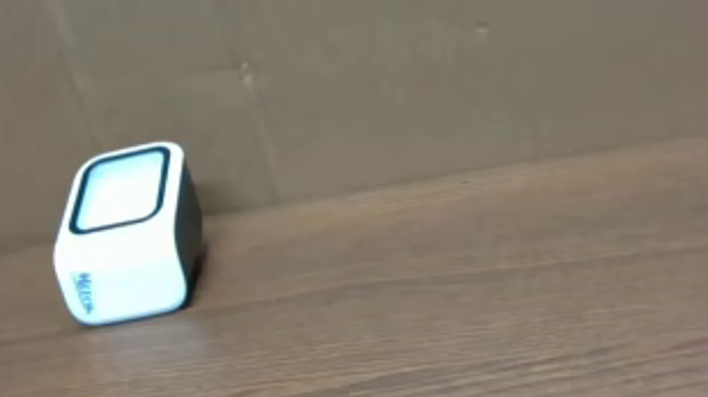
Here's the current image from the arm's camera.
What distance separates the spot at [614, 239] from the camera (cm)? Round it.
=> 48 cm.
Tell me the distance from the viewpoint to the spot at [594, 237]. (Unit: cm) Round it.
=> 49 cm.
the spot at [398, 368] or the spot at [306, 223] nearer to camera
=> The spot at [398, 368].
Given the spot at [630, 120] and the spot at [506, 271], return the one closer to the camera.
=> The spot at [506, 271].
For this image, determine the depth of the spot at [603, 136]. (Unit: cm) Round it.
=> 61 cm.
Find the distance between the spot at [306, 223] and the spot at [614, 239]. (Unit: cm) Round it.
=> 24 cm.
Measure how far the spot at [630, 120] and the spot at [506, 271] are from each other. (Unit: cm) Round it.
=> 20 cm.
